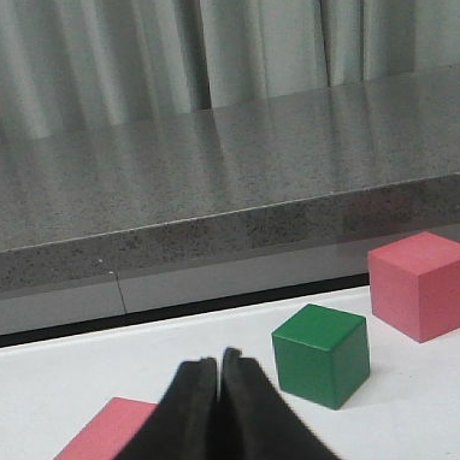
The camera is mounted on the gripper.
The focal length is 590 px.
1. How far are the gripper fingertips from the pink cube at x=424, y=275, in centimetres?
35.6cm
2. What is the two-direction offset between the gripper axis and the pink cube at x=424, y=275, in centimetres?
right 15.7cm, then down 8.9cm
